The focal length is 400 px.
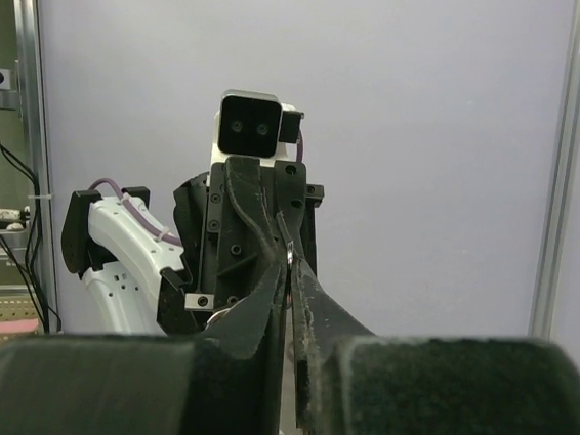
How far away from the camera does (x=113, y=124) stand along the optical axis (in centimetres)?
72.3

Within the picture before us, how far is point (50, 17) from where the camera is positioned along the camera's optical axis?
68.3 centimetres

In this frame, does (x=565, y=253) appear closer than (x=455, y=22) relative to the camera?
No

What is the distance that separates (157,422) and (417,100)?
82.6 centimetres

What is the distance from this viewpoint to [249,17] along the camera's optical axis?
717 mm

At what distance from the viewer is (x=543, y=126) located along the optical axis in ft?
2.67

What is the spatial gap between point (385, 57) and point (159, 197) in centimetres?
50.1

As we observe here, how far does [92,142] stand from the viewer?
72.4 cm

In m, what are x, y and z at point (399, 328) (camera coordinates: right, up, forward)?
(0.231, -0.235, 0.848)

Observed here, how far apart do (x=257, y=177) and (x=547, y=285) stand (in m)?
0.86

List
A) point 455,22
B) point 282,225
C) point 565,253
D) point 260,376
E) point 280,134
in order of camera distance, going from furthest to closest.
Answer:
point 565,253 → point 455,22 → point 280,134 → point 282,225 → point 260,376

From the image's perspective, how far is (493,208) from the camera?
2.732ft

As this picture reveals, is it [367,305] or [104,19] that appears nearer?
[104,19]

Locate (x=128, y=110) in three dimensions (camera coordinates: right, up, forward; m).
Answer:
(-0.291, 0.194, 0.721)

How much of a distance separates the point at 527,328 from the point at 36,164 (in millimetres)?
1051

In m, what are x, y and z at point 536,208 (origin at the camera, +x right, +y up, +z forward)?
(0.525, 0.020, 0.844)

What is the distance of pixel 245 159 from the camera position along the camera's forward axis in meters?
0.25

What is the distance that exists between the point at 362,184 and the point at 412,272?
21.8cm

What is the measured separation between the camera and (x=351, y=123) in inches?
30.32

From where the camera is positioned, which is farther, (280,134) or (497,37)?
(497,37)

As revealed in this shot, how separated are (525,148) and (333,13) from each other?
47.5 centimetres

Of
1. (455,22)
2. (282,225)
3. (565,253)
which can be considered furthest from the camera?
(565,253)

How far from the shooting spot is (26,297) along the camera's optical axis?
1044 mm
